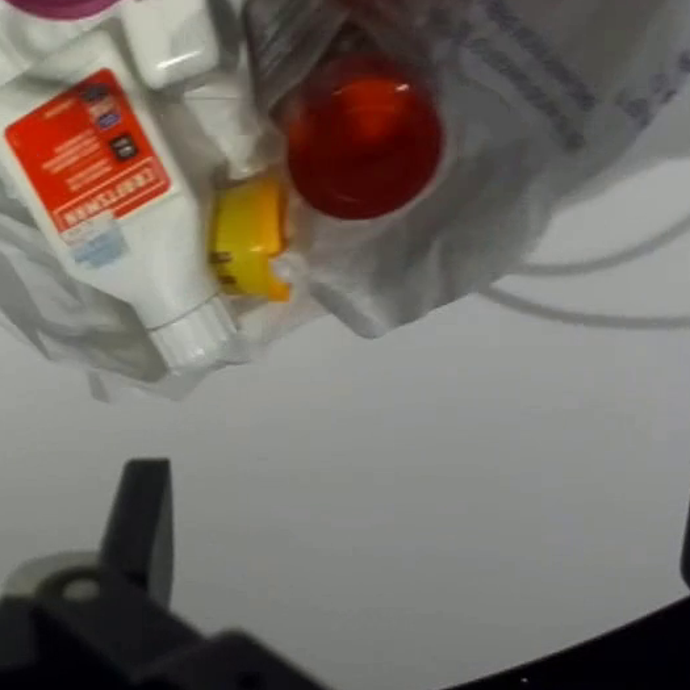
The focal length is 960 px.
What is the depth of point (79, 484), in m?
0.528
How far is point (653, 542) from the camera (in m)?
0.620
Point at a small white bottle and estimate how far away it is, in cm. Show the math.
Position in the image: (80, 141)
Edge pixels: (37, 67), (214, 363)
Size in the image = sqrt((214 - 37)^2 + (363 - 67)^2) = 345 px
Real size ≈ 11.9 cm
Distance from the camera = focal length * real size / size in the image = 960 * 11.9 / 345 = 33.1 cm
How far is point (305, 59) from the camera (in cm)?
27.1
